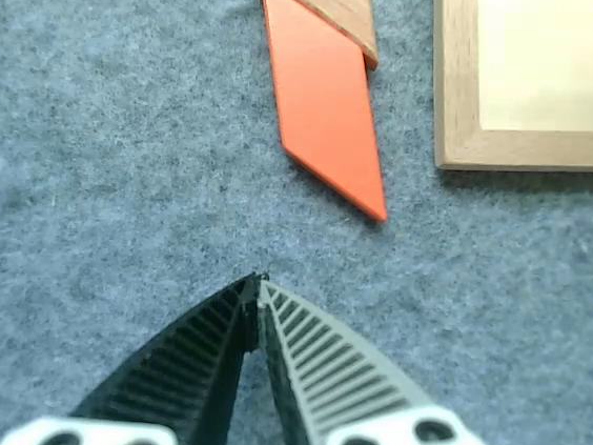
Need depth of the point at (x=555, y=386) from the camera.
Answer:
13.3 centimetres
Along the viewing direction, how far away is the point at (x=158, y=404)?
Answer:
8.3 centimetres
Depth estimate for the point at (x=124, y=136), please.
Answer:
13.6 centimetres
